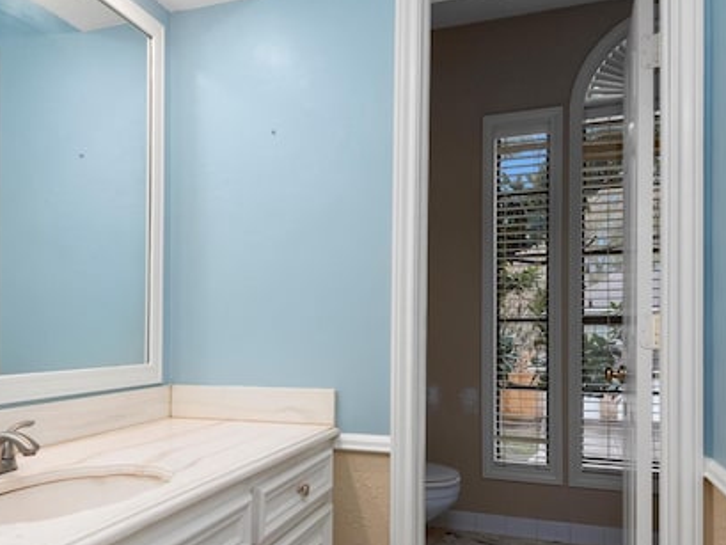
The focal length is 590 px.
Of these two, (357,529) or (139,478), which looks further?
(357,529)

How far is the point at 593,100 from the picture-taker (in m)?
3.11

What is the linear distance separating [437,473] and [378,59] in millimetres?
1964

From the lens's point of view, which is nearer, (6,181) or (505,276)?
(6,181)

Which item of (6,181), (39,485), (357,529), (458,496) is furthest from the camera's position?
(458,496)

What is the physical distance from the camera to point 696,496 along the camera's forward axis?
4.58ft

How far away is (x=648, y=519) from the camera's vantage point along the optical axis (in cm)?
156

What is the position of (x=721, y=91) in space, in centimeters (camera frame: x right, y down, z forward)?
(79, -40, 136)

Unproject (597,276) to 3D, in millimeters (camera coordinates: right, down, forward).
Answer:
(1193, 25, 3048)

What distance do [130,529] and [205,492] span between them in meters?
0.20

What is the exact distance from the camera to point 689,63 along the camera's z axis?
1482 millimetres

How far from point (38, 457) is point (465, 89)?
9.29ft

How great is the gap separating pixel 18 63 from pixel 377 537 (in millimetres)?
1569

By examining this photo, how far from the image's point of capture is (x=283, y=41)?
6.14ft

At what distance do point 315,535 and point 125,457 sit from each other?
565mm

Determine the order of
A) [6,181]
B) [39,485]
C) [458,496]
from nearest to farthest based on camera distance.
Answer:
[39,485] < [6,181] < [458,496]

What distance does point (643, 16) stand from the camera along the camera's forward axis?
67.1 inches

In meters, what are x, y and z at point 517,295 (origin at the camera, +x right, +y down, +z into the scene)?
(0.83, 0.13, 3.18)

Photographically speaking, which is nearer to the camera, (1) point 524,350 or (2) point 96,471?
(2) point 96,471

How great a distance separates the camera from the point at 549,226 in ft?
10.2

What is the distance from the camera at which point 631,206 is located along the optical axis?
1854mm

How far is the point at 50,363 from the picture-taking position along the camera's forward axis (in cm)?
147

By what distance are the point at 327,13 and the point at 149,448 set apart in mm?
1348
